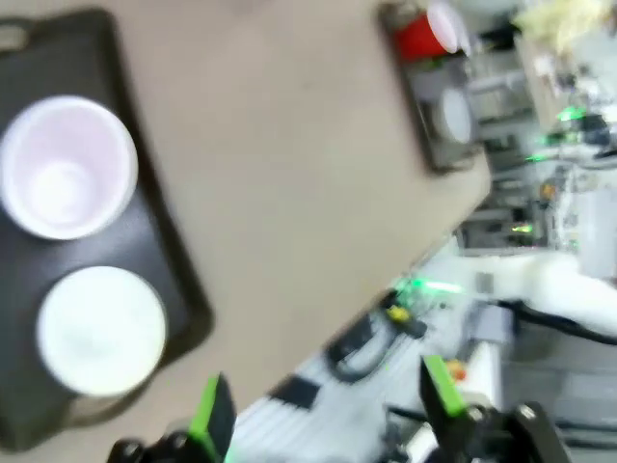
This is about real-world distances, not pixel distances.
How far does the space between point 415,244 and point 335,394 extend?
0.385 metres

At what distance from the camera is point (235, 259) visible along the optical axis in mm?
444

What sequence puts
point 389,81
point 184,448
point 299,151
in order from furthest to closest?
point 389,81
point 299,151
point 184,448

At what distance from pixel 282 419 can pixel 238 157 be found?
1.756 ft

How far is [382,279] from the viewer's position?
0.664m

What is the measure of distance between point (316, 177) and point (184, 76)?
26.1 centimetres

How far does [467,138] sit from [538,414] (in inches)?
32.01

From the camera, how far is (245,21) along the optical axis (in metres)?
0.442

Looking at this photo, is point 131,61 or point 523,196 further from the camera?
point 523,196

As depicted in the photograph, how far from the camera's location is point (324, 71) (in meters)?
0.571

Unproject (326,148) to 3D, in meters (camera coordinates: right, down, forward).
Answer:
(0.043, -0.153, 0.573)

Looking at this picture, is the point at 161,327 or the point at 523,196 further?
the point at 523,196

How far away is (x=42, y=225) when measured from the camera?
251mm

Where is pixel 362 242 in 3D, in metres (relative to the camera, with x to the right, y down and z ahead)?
(0.115, 0.006, 0.644)

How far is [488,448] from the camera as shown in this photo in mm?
75

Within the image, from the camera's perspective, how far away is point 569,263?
76.5 centimetres

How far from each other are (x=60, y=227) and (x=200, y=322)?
189 millimetres

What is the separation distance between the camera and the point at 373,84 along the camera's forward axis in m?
0.660

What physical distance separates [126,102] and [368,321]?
2.200 ft

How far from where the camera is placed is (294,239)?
519 millimetres

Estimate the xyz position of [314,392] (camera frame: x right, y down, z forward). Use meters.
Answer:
(0.029, 0.326, 0.698)

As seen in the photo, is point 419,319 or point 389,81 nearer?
point 389,81

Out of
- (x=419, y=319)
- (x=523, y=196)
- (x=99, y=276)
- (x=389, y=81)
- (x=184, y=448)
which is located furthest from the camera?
(x=523, y=196)
